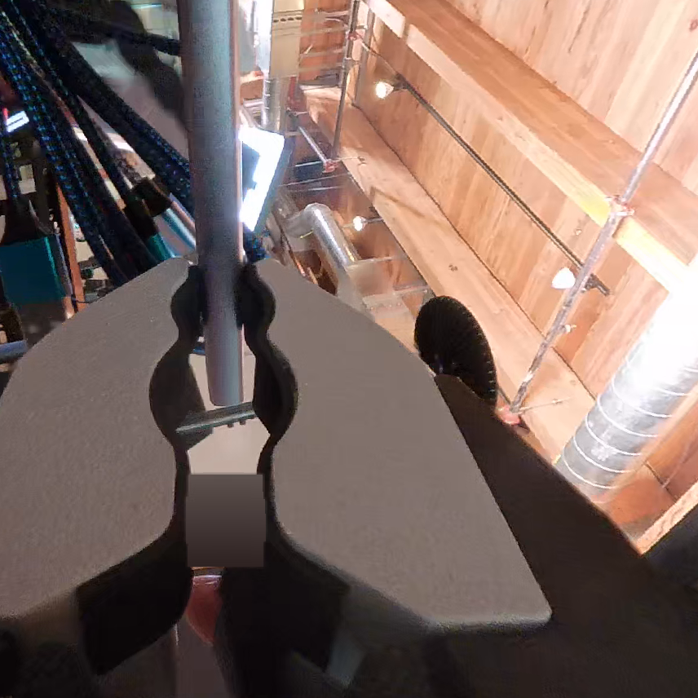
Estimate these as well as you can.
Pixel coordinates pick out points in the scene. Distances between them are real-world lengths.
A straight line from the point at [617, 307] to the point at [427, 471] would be 377.1 cm long.
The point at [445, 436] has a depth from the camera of 9.0 cm.
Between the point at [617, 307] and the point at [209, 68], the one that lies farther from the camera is the point at [617, 307].
